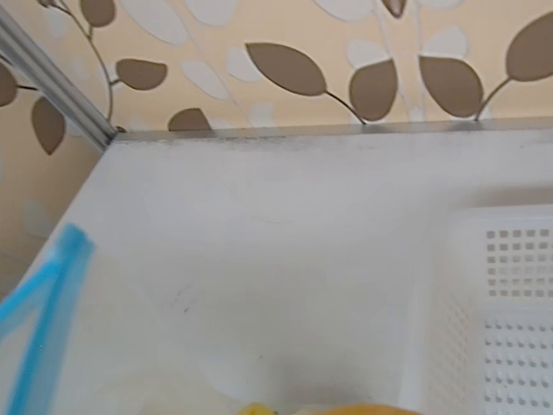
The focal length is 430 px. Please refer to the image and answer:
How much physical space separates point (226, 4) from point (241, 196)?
22.7cm

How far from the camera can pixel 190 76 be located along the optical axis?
27.65 inches

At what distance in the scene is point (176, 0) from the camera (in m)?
0.602

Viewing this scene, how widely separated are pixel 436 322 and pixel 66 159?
2.485ft

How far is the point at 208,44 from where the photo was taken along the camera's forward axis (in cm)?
63.7

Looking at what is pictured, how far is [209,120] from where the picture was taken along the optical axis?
0.762 metres

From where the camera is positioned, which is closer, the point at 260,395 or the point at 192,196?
the point at 260,395

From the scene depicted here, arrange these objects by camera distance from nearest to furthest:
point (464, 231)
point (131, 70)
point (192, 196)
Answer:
point (464, 231) < point (192, 196) < point (131, 70)

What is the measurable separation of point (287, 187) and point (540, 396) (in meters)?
0.390

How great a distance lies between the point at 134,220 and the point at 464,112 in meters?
0.500

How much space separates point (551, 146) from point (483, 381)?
10.93 inches

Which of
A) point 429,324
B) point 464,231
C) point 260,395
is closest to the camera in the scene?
point 429,324

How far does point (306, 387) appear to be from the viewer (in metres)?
0.418

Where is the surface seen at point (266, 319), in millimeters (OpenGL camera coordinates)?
(-7, -120, -486)

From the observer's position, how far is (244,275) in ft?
1.763

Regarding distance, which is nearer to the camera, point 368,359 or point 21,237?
point 368,359

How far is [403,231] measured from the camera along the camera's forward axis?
1.553ft

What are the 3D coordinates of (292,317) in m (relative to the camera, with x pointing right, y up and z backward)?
(0.022, -0.116, -0.472)

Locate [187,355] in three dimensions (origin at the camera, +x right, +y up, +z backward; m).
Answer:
(-0.096, -0.160, -0.505)

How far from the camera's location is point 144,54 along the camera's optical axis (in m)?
0.703

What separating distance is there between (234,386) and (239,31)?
1.364ft

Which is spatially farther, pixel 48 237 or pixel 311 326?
pixel 48 237

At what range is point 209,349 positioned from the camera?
0.496m
